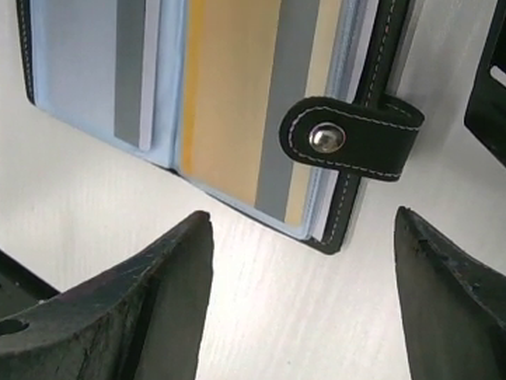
As the image shows it, is the silver snap stud left or right of the card holder at (208, 37)?

Right.

In the image, should the silver snap stud move up or down to reach the card holder at (208, 37)?

Up.

